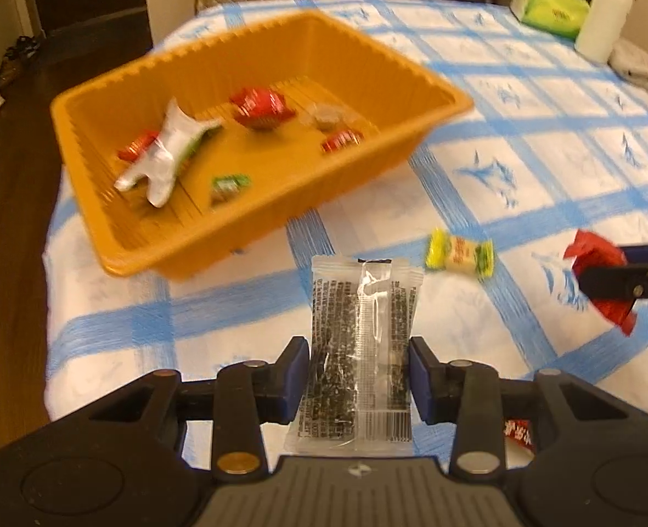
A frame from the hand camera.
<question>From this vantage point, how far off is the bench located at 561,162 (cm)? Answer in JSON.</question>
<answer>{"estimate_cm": 34.6}</answer>
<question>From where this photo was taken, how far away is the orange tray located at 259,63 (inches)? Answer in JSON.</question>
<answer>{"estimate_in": 14.1}</answer>
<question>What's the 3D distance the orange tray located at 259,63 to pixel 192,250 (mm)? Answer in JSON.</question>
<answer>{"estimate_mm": 228}</answer>
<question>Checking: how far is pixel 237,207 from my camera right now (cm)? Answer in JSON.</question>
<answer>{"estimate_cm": 20.4}</answer>
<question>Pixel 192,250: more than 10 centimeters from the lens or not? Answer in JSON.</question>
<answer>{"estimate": true}</answer>
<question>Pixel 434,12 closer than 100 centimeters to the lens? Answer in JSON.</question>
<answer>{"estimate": true}</answer>
